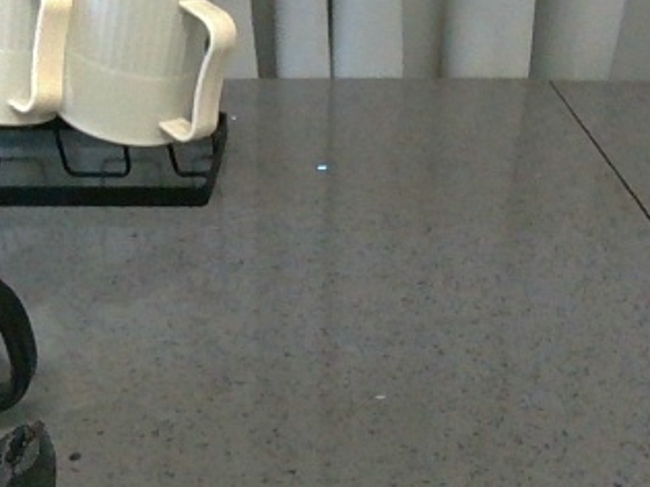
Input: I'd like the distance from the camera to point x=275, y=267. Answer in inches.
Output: In this image, the depth of point x=275, y=267 is roughly 17.5 inches.
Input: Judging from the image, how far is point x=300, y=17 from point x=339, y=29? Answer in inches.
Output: The vector from point x=300, y=17 to point x=339, y=29 has a length of 1.4 inches.
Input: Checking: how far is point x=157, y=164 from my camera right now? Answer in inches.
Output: Point x=157, y=164 is at a depth of 21.8 inches.
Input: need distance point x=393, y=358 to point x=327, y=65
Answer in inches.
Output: Taking depth into account, point x=393, y=358 and point x=327, y=65 are 16.6 inches apart.
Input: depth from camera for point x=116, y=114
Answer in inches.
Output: Along the camera's viewing axis, point x=116, y=114 is 17.7 inches out.
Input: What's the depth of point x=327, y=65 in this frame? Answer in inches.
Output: In this image, the depth of point x=327, y=65 is roughly 29.0 inches.
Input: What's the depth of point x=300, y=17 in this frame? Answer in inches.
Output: Point x=300, y=17 appears at a camera distance of 28.2 inches.
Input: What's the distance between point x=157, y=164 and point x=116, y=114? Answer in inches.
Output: Point x=157, y=164 and point x=116, y=114 sit about 4.2 inches from each other.
